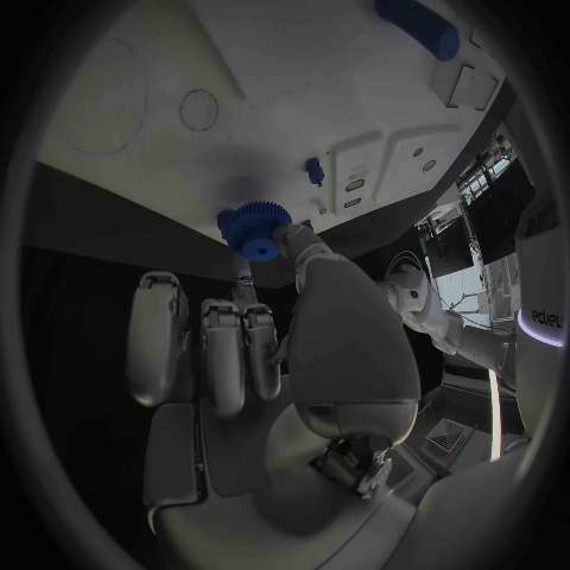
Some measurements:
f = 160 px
the depth at pixel column 258, row 162? -> Estimated at 11.6cm.
How do pixel column 297, row 106 and pixel column 387, row 138 compare, which is closer to the camera? -> Should be pixel column 297, row 106.
Say the depth of pixel column 183, row 220. -> About 14.4cm from the camera.
How far does pixel column 183, row 234 lie from the point of view of this shot? -> 17.0cm or so.
farther from camera: pixel column 163, row 196 than pixel column 183, row 228? True or false? -> False.
Distance, pixel column 163, row 196 to pixel column 258, row 162? -> ~8.5cm
